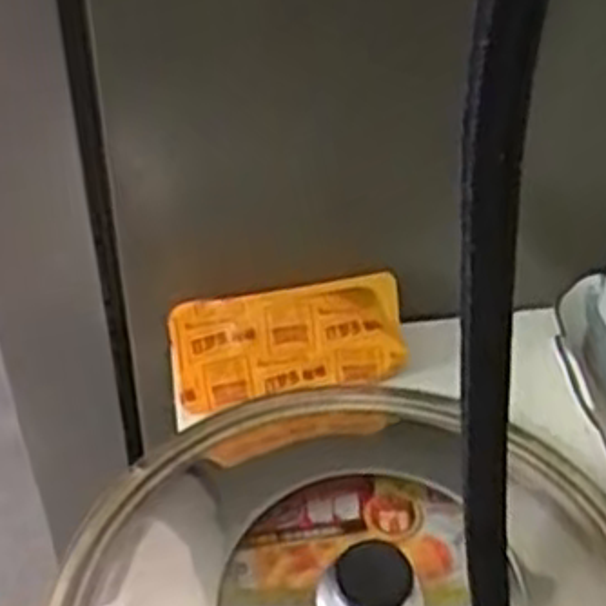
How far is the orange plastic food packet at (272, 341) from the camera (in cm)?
73.7
